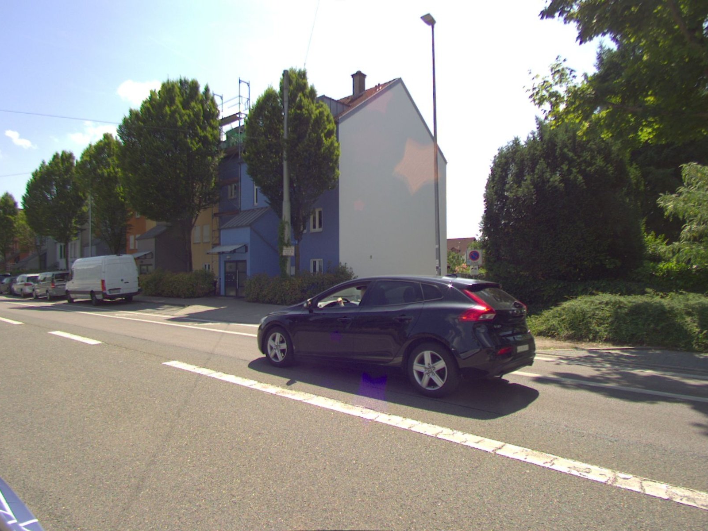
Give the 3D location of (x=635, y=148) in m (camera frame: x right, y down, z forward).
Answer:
(7.30, -2.96, 11.64)

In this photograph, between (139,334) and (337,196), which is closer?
(139,334)

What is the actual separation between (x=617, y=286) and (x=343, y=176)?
1408 centimetres

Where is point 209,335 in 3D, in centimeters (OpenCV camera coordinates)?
(-367, 172, 1111)

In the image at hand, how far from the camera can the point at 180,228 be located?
28295mm

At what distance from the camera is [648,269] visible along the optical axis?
13.4m

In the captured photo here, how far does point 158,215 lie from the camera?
2602cm

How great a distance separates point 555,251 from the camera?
1439 cm

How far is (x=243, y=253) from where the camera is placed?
24.3 m

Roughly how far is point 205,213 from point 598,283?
2570cm

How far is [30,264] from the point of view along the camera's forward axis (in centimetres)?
4896

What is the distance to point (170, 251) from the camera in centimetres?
3206

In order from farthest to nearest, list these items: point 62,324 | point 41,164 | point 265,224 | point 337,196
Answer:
point 41,164 → point 265,224 → point 337,196 → point 62,324

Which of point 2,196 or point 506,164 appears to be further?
point 2,196

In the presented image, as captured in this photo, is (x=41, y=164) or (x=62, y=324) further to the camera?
(x=41, y=164)

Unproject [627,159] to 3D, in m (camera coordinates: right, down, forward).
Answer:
(8.90, -3.35, 14.60)

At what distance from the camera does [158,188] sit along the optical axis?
2533 cm

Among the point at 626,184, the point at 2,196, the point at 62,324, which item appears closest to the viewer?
the point at 62,324

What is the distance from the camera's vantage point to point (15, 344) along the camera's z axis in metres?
9.24

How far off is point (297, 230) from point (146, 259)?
52.5 feet

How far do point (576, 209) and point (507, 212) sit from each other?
2.04m

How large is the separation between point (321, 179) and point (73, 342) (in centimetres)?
1273

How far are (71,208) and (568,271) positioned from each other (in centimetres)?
4177
